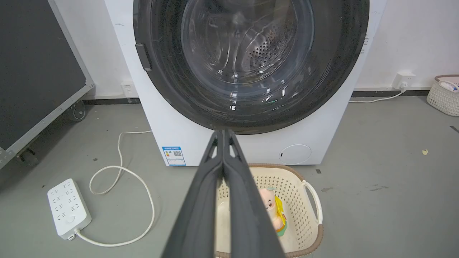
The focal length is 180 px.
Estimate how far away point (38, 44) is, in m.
0.760
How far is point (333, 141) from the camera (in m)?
0.798
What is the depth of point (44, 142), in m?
0.921
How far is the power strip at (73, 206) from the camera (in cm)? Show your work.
Real span ≈ 10.7 cm
Edges: (53, 216), (84, 202)
Span in pixels = √((84 − 53)² + (216 − 202)²) = 34 px
Depth = focal length × real span / span in pixels = 180 × 10.7 / 34 = 56.6 cm
